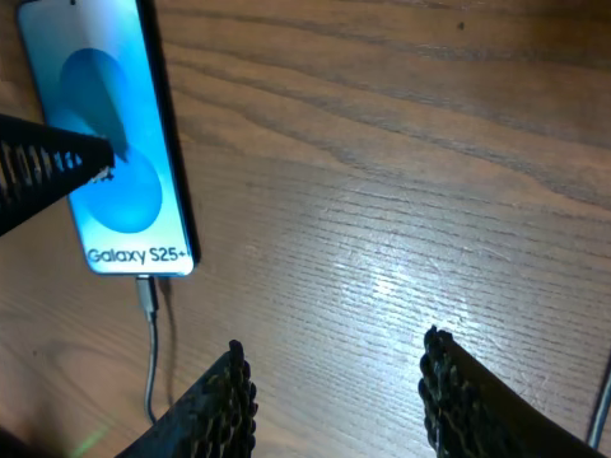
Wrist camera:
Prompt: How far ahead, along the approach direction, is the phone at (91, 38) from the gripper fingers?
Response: 17.3 cm

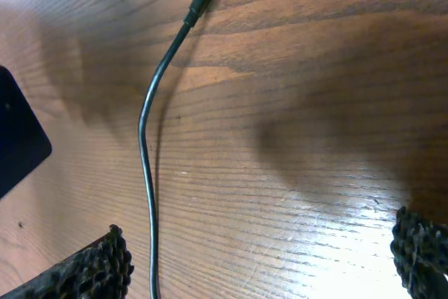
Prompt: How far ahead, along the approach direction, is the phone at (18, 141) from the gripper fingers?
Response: 10.6 cm

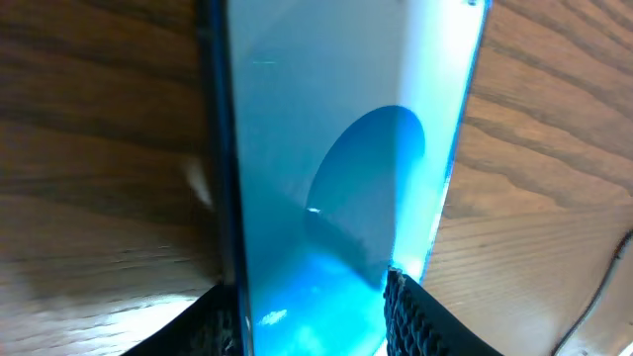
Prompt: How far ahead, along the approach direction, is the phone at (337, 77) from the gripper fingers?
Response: 1.0 cm

